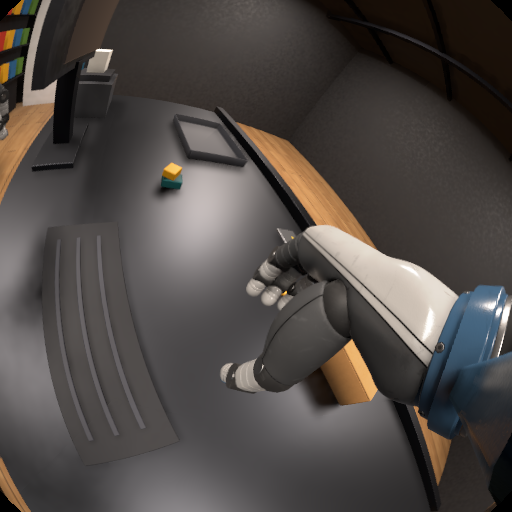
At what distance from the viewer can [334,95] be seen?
3.924 meters

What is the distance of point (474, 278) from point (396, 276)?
175.60 inches

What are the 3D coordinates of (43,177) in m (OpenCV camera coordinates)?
(-0.567, -0.209, 0.322)

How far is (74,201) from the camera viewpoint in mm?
354

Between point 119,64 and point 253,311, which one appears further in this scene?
point 119,64

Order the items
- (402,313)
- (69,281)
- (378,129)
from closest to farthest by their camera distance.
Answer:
(402,313) → (69,281) → (378,129)

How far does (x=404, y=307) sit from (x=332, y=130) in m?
5.465

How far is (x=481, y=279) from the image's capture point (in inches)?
84.58

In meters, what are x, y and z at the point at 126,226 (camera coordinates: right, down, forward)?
(-0.290, -0.066, 0.405)

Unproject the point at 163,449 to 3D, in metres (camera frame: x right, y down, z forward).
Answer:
(-0.144, 0.302, 0.204)

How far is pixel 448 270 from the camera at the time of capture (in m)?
2.697

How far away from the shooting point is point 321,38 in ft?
8.623

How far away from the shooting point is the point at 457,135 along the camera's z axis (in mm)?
2099

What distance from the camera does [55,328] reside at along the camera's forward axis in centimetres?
21.0

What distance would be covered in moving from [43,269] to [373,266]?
1.531 feet

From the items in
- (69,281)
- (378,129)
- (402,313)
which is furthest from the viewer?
(378,129)

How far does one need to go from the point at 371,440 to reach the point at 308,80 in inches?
229.63

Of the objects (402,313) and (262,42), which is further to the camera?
(262,42)

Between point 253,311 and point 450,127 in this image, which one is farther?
point 450,127

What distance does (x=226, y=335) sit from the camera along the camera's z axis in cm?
38.9

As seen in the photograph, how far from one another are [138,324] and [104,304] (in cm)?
7.0

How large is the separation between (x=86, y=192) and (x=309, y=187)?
3.799 m

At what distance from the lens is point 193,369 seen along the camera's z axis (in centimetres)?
31.7
